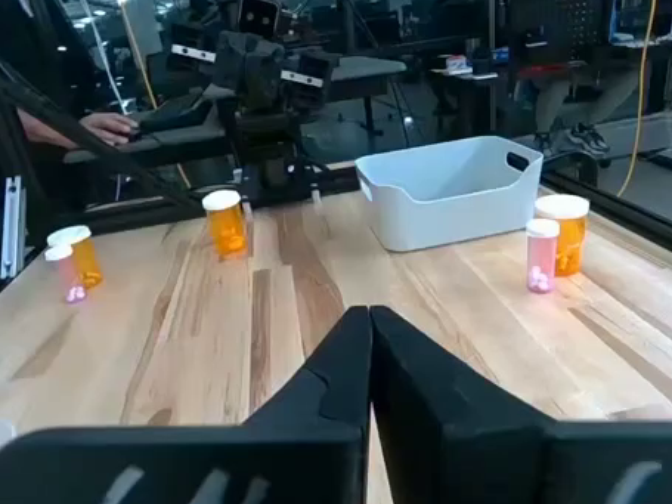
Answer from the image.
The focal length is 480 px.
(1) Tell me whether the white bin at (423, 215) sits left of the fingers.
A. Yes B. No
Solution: B. No
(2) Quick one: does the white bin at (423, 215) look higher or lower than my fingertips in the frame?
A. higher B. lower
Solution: A. higher
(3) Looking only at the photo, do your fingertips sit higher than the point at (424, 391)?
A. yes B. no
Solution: A. yes
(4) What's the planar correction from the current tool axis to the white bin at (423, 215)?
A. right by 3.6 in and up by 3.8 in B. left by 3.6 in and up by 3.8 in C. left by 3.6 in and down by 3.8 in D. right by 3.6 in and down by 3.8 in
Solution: D. right by 3.6 in and down by 3.8 in
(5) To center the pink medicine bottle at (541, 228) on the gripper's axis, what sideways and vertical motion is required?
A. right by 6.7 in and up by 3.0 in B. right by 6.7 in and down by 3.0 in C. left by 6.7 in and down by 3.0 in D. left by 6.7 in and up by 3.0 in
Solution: B. right by 6.7 in and down by 3.0 in
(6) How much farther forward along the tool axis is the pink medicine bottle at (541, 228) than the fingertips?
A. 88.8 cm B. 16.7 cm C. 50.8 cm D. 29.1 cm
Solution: D. 29.1 cm
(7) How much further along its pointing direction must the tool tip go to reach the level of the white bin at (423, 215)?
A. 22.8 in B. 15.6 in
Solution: B. 15.6 in
